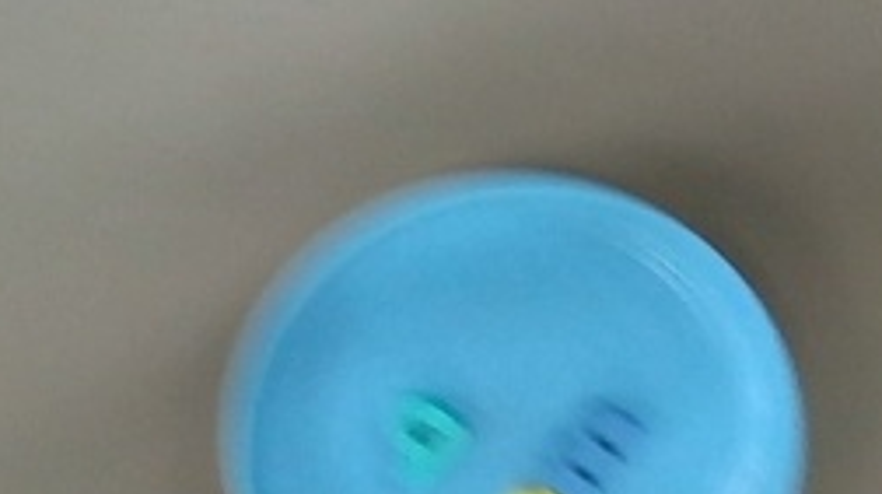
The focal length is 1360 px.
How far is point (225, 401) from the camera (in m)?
0.492
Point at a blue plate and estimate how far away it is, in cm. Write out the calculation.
Position in the image: (512, 422)
Edge pixels: (222, 441), (803, 441)
Apparent size = 803 − 222 = 581 px
Actual size ≈ 20.1 cm
Depth = focal length × actual size ÷ apparent size = 1360 × 20.1 ÷ 581 = 47.0 cm
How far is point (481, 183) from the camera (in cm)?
45.1
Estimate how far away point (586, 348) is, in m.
0.486
